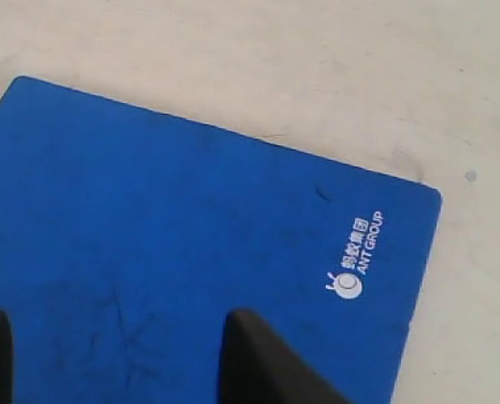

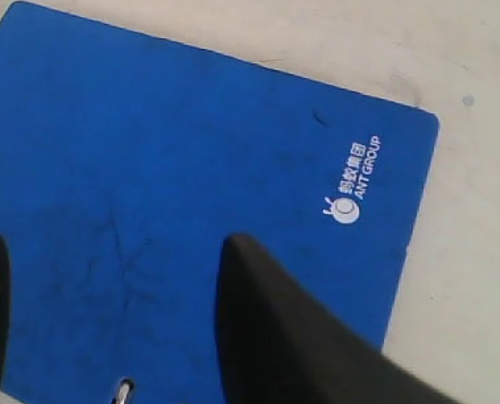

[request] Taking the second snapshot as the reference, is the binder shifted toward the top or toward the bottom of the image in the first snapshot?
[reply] Toward the bottom.
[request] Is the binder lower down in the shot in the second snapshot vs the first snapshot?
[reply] No.
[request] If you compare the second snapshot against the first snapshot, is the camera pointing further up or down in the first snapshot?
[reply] Up.
